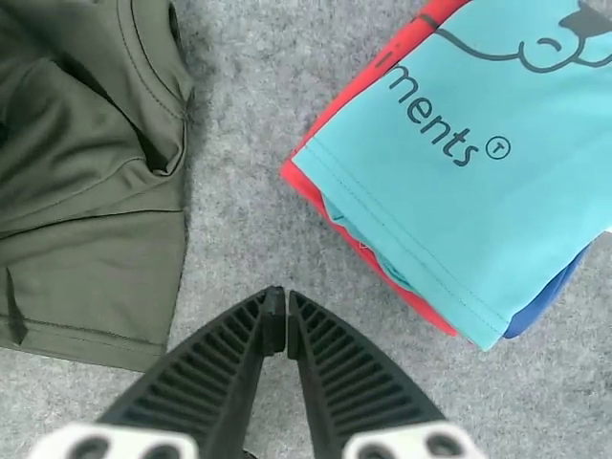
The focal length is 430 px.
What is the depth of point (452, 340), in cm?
28.8
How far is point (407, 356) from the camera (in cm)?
28.4
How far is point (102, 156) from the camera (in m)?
0.240
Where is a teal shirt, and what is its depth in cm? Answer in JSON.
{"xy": [466, 164], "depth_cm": 21.5}
